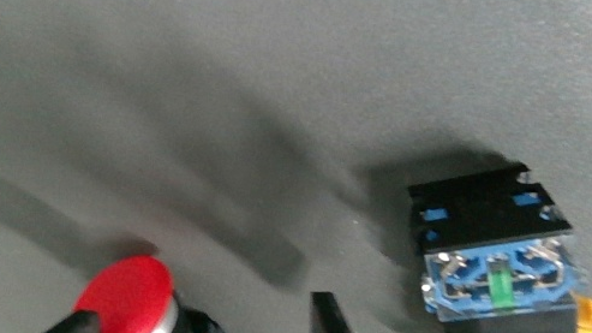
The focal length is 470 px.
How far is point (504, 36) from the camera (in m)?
0.110
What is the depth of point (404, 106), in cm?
12.3
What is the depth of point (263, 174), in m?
0.141
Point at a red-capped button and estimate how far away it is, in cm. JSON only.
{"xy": [129, 295], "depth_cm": 15.2}
